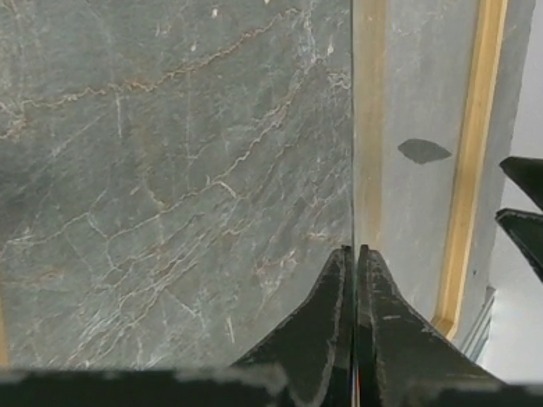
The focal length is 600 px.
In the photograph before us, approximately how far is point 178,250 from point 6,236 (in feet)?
0.186

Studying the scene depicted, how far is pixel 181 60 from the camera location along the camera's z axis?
163 mm

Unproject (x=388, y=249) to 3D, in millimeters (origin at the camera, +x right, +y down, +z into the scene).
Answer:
(69, 27, 347)

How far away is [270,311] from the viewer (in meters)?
0.237

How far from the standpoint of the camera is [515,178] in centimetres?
45.2

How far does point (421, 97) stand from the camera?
1.103 feet

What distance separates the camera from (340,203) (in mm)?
273

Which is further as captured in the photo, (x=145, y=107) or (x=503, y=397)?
(x=145, y=107)

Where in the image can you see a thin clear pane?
[407, 21]

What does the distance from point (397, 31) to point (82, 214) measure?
0.631 ft

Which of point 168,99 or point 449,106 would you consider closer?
point 168,99

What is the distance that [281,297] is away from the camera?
0.794 ft

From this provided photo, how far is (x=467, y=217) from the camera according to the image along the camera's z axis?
46.1 cm

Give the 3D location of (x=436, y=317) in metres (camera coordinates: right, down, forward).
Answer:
(0.137, 0.094, 0.485)

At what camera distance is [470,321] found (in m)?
0.642

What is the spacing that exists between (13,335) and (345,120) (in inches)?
6.30

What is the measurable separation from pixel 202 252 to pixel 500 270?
0.656m

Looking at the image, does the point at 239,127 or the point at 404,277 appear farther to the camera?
the point at 404,277
